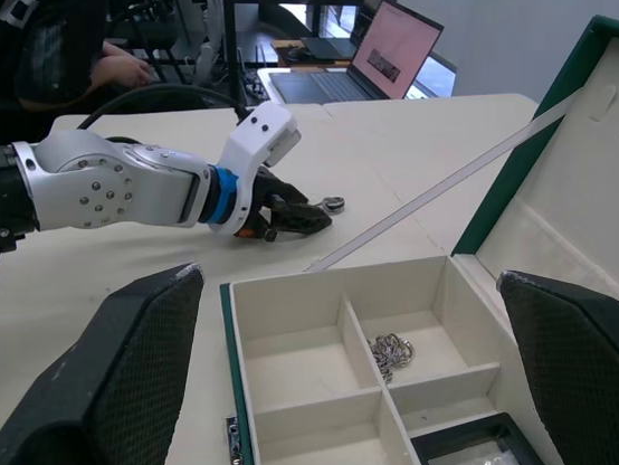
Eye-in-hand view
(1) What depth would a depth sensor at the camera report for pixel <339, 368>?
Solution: about 29.5cm
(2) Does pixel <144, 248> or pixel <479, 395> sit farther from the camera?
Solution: pixel <144, 248>
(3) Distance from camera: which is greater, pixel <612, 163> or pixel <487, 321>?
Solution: pixel <487, 321>
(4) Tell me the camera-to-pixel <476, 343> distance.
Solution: about 28.7cm
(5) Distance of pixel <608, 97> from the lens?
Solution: about 24.6cm
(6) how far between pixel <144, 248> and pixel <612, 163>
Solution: about 36.1cm
